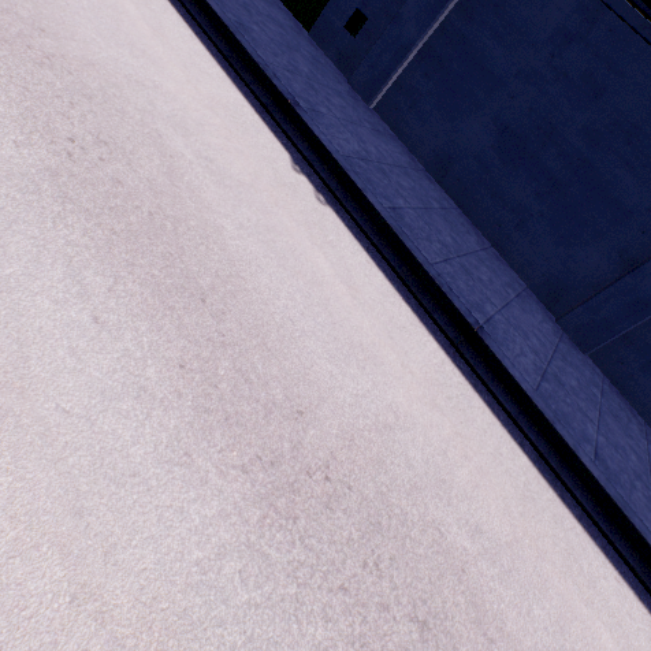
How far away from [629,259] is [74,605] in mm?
10380

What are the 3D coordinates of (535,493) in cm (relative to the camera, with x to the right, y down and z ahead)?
(256, 203, 540)

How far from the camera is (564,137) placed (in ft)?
29.3

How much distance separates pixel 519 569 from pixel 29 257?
502cm

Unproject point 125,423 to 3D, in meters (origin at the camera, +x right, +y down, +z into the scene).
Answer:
(-1.25, 0.60, 2.84)

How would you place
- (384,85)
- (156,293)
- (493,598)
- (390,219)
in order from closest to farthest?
(156,293)
(493,598)
(390,219)
(384,85)

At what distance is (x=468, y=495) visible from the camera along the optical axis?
14.9 ft

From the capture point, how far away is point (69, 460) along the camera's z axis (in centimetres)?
254

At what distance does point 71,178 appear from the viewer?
3.73m

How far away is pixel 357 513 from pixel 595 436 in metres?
5.37

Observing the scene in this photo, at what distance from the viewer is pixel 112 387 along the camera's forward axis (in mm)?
2922

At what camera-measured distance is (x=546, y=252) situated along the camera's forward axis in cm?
967

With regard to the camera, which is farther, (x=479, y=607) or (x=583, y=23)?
(x=583, y=23)

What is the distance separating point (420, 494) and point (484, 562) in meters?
0.85

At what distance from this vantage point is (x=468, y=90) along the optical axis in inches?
385

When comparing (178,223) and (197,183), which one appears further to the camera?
(197,183)

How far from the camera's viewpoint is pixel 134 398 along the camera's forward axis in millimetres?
2970

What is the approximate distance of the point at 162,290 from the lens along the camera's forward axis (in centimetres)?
364

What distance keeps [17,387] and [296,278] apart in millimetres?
2879

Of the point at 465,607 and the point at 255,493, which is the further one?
the point at 465,607

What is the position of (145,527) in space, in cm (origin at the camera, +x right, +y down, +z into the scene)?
(-101, 113, 258)

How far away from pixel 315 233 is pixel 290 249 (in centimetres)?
75

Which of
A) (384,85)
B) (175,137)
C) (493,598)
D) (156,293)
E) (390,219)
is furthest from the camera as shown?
(384,85)
